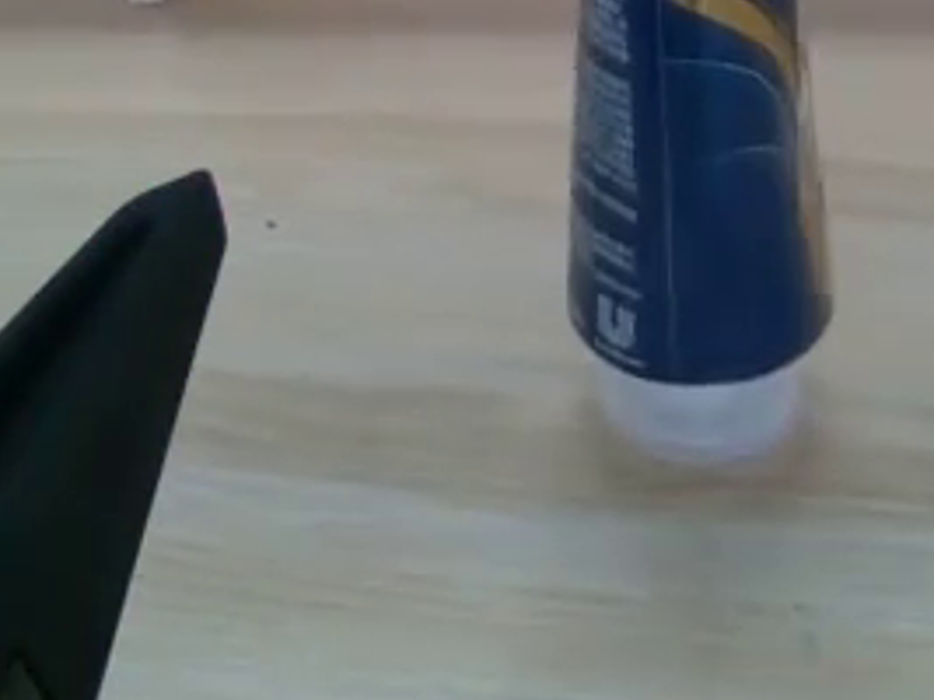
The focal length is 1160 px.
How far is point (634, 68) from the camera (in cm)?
18.6
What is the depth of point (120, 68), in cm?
46.8
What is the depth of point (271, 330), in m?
0.303
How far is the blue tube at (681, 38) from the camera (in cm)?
18.9
